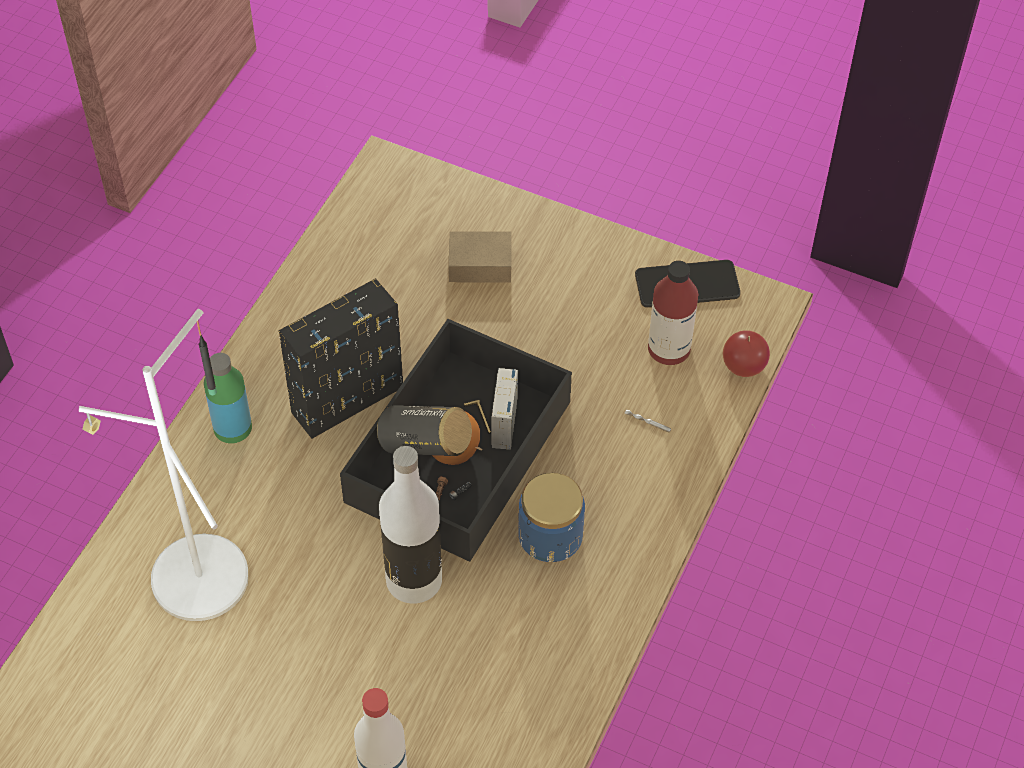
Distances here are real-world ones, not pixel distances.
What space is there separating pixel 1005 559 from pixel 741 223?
3.051 feet

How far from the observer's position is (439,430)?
8.270 ft

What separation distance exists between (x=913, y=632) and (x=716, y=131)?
4.171 feet

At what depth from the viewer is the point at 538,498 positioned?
8.259ft

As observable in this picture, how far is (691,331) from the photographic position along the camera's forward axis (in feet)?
8.946

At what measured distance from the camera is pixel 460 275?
2842 millimetres

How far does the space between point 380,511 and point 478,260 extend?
56.4 centimetres

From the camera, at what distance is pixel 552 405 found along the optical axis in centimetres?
264.5

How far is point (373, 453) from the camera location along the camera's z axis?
8.680 feet

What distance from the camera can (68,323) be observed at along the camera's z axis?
3.863m

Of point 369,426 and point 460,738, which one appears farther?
point 369,426

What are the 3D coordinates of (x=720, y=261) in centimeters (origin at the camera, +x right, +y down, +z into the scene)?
(31.6, -18.6, 287.3)

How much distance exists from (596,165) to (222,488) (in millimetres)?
1710

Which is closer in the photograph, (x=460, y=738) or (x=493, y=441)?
(x=460, y=738)

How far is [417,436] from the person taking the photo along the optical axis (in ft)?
8.353

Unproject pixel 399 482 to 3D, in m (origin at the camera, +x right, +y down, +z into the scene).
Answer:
(-0.139, 0.122, 2.340)

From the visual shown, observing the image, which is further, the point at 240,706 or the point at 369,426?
the point at 369,426
